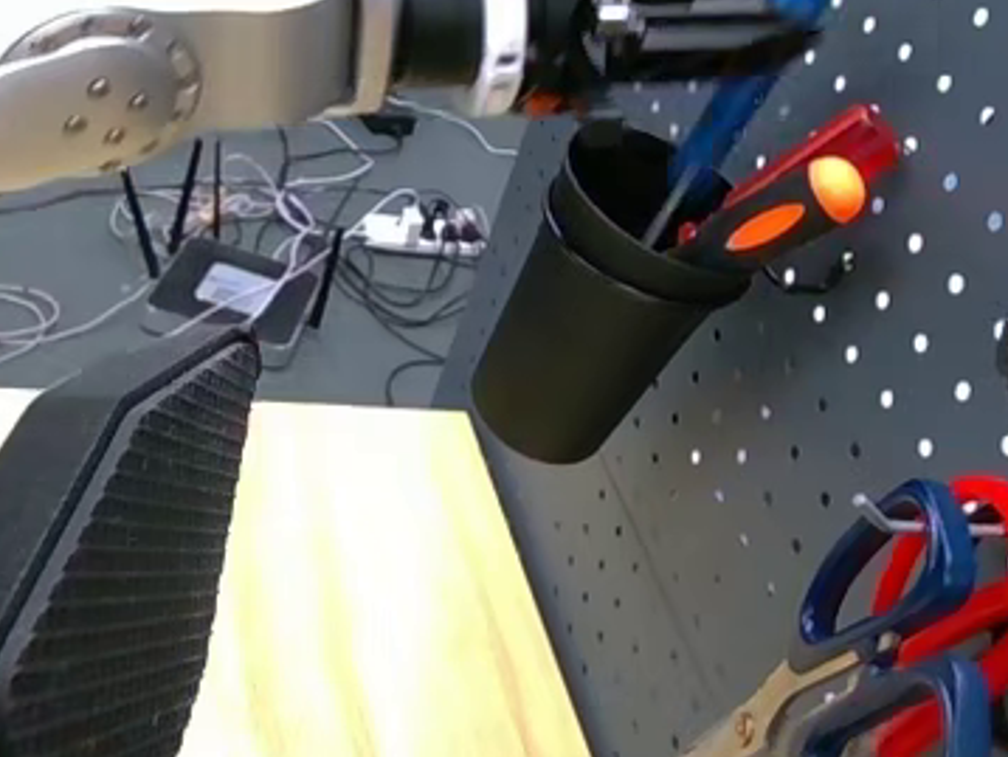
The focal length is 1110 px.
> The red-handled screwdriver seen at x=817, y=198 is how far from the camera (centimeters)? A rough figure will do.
Maybe 33cm.
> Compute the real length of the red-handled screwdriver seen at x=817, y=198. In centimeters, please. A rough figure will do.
6cm.
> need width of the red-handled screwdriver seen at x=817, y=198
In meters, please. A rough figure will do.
I'd put it at 0.02m.
